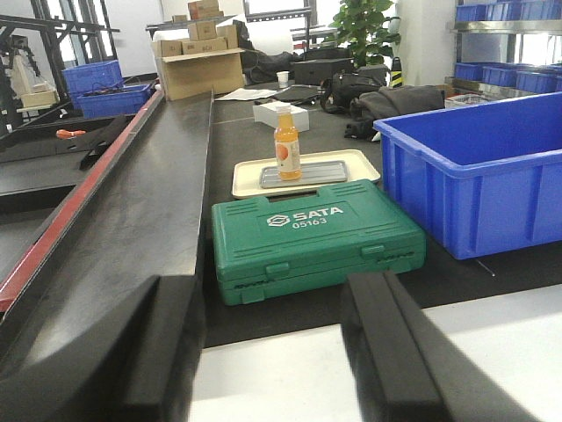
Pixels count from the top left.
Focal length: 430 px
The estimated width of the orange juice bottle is 5.9 cm.
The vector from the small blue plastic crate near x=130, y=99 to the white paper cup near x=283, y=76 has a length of 101.7 cm.
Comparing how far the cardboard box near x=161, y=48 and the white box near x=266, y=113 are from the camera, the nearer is the white box.
